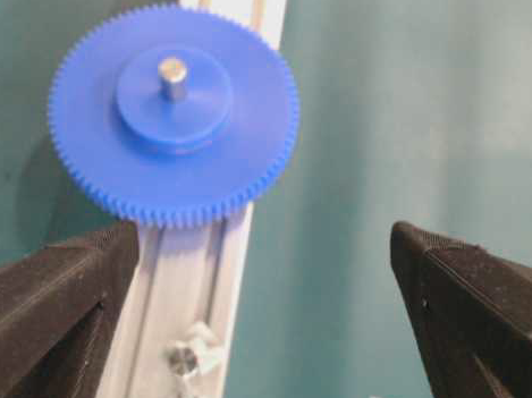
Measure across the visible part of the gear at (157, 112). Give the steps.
Real size ≈ 12.0 cm
Edges: (54, 78), (289, 156)
Apparent size = √((289 - 54)² + (156 - 78)²) = 248 px
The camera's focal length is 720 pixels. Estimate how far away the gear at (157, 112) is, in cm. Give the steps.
Depth = focal length · real size / apparent size = 720 · 12.0 / 248 = 34.8 cm
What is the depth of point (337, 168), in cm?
40.8
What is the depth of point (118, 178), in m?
0.334
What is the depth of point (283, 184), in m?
0.400
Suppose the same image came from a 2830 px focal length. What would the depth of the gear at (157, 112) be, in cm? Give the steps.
Depth = focal length · real size / apparent size = 2830 · 12.0 / 248 = 136.9 cm
